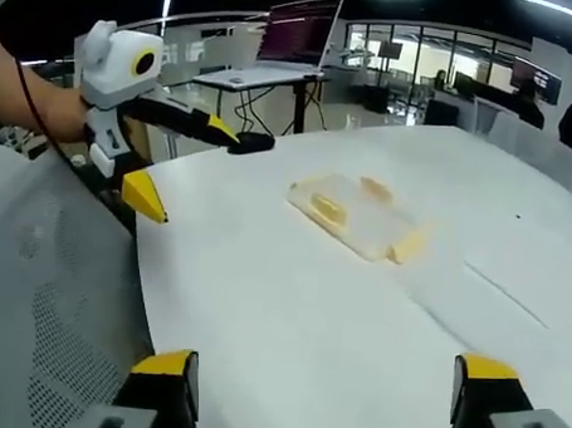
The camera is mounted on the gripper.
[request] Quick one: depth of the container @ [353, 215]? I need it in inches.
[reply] 14
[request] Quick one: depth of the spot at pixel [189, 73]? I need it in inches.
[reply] 179
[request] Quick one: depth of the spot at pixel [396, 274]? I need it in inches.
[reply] 10
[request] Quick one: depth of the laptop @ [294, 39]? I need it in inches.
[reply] 26
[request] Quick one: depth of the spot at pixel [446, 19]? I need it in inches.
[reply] 136
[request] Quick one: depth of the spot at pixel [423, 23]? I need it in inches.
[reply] 152
